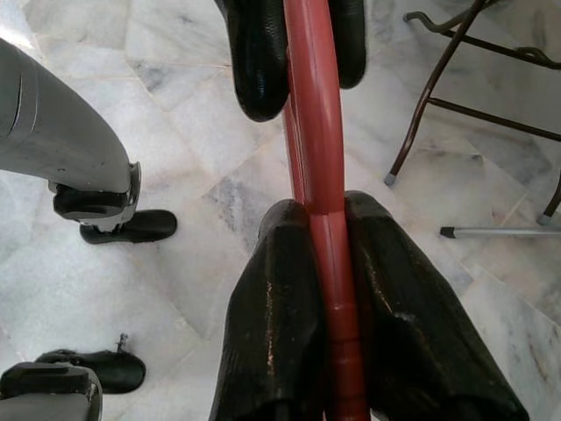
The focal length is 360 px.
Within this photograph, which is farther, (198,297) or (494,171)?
(494,171)

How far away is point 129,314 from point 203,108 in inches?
20.30

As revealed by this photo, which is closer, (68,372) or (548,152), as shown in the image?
(68,372)

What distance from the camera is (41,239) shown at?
0.718 m

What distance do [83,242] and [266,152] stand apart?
456 mm

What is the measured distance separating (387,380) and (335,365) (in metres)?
0.012

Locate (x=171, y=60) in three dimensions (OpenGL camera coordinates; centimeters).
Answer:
(-28.9, 39.0, -93.4)

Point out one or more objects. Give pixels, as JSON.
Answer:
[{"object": "red hanger", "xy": [326, 220]}]

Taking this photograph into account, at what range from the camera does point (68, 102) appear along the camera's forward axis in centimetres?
29.2

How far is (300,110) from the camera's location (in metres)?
0.075

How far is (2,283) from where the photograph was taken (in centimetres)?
67.7

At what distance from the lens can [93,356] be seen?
65.3cm

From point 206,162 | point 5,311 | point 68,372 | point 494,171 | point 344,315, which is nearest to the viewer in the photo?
point 344,315

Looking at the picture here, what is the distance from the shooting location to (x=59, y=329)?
0.669 meters

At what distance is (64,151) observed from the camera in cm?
30.0

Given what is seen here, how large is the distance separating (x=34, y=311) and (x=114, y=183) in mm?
449

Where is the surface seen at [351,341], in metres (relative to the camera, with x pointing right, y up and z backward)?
(0.014, -0.026, -0.069)

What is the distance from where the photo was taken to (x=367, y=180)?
0.920m
